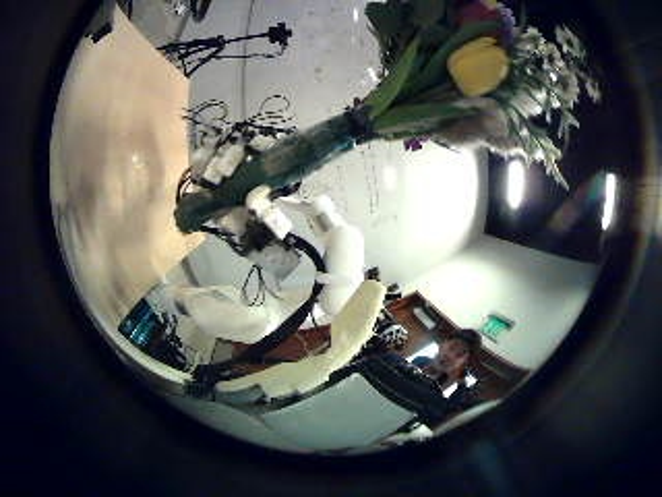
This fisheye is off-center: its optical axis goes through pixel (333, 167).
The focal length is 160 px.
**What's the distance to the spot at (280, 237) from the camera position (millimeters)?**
Approximately 150 mm

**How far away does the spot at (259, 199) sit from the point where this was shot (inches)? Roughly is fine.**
Approximately 5 in

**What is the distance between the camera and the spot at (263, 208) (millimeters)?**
Approximately 134 mm

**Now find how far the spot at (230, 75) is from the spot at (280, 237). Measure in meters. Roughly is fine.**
Approximately 1.32 m

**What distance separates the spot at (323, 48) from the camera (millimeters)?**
Approximately 1051 mm

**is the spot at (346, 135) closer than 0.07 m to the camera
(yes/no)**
No

